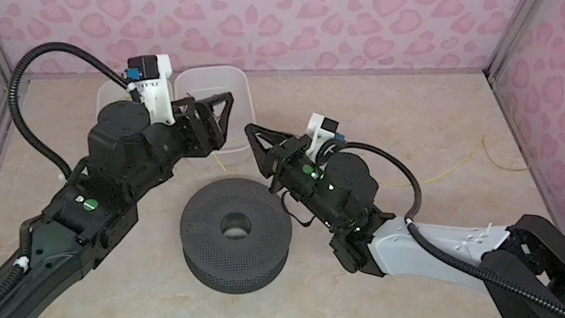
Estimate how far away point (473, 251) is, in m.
0.523
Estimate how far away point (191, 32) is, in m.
1.175
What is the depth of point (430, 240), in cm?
56.9
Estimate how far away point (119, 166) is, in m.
0.545
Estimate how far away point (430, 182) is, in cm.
78.9
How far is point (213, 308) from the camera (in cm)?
87.7
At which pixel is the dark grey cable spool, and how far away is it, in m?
(244, 257), 0.863 m
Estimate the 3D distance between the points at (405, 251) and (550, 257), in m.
0.151
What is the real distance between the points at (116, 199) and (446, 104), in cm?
90.5
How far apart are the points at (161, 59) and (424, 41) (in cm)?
79.6
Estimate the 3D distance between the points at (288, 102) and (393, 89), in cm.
25.5
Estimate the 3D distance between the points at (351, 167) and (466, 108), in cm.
65.9
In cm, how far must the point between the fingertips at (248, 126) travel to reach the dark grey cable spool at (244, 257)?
22.8
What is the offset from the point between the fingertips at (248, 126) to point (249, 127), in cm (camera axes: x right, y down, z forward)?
0.2, 0.2, -0.6
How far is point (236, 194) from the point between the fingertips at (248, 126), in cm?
18.0
